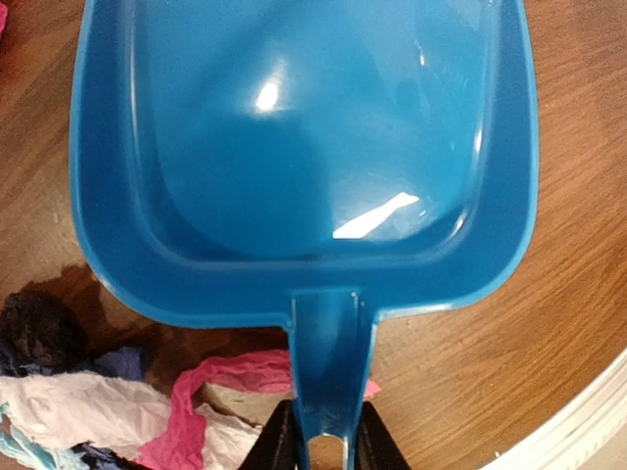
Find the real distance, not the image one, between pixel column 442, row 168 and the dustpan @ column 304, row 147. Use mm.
42 mm
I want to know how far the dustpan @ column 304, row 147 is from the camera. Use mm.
87 mm
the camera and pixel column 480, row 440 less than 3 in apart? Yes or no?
no
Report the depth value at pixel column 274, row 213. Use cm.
9.0 cm
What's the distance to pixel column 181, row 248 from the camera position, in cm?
8.7 cm
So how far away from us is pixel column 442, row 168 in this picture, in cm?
9.4 cm
